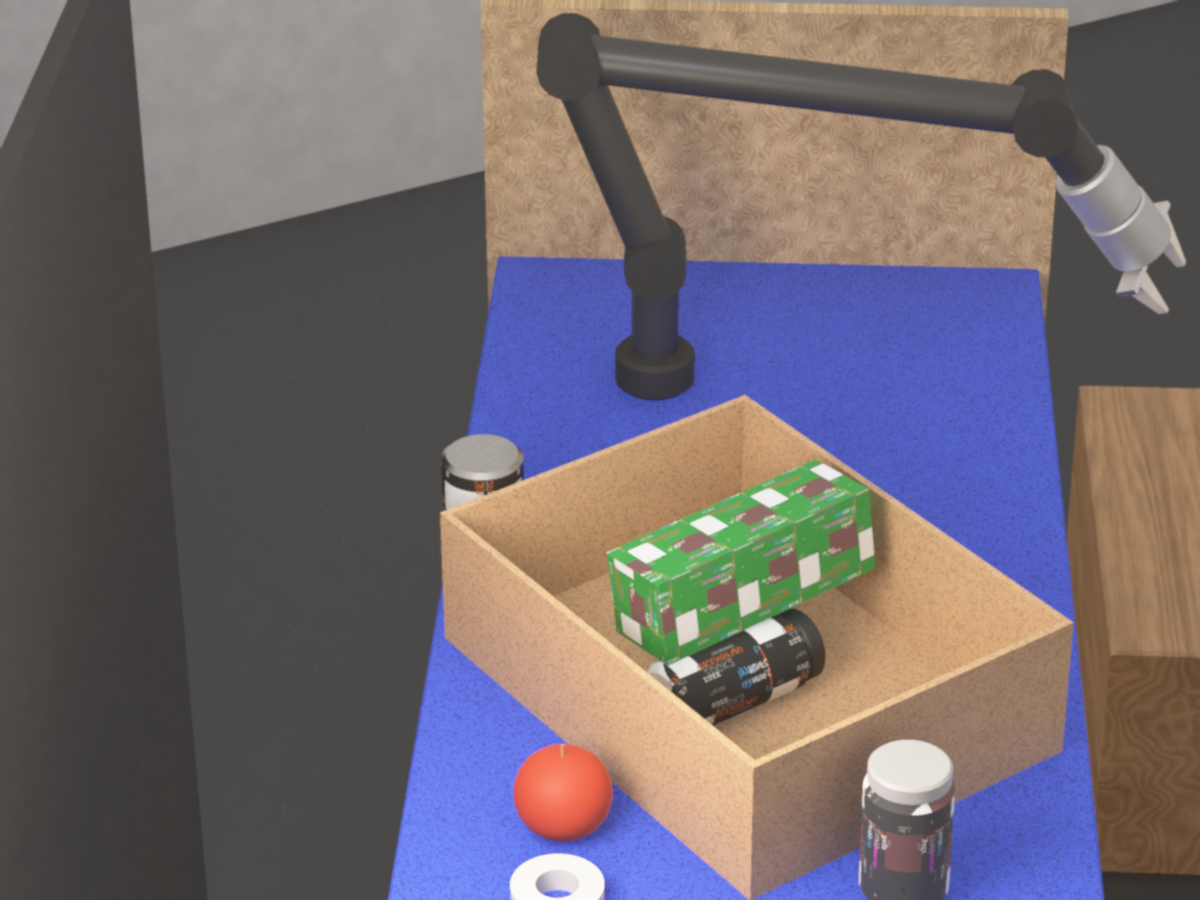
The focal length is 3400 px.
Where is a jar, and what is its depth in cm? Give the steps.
Pixel: (746, 667)
Endpoints: (728, 638), (755, 706)
Size in the image = sqrt((755 - 728)^2 + (706 - 638)^2) = 73 px
Physical size ≈ 5.6 cm
Distance from the camera = focal length * physical size / size in the image = 3400 * 5.6 / 73 = 260.8 cm
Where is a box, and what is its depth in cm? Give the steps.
Pixel: (741, 561)
Endpoints: (615, 618), (869, 505)
Size in the image = sqrt((869 - 615)^2 + (618 - 505)^2) = 278 px
Physical size ≈ 21.7 cm
Distance from the camera = focal length * physical size / size in the image = 3400 * 21.7 / 278 = 265.4 cm
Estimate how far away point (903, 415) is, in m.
2.999
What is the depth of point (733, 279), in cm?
320.6
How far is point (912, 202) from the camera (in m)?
3.190
